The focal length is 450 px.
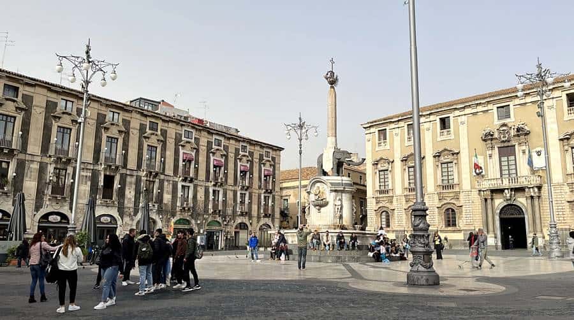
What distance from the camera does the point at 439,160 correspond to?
4484cm

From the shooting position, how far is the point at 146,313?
25.6 feet

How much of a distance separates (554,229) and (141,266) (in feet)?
77.6

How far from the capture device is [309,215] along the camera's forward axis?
26.0 metres

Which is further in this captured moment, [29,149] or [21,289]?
[29,149]

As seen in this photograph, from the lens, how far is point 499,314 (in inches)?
288

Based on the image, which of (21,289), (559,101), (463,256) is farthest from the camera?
(559,101)

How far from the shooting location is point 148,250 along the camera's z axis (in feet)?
32.1

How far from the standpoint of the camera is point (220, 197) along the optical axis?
48719 millimetres

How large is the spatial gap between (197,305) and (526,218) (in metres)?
37.5

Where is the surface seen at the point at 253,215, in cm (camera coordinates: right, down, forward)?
(-391, 645, 5203)

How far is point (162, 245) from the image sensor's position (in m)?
11.0

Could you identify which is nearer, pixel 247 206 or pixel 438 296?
pixel 438 296

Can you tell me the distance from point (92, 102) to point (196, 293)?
105 ft

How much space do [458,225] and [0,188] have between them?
38647mm

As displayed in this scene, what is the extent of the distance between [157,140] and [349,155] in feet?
76.8

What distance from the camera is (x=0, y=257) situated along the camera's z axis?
2002 centimetres

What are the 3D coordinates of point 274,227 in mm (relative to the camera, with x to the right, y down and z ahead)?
(-1516, 8280, 54281)

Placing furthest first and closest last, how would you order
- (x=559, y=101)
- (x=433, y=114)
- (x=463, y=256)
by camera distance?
(x=433, y=114)
(x=559, y=101)
(x=463, y=256)

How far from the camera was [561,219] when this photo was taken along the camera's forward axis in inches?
1455

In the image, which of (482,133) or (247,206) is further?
(247,206)

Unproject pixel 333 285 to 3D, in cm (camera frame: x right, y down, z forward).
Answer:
(124, 336, 1194)

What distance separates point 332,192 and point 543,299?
15.6 meters
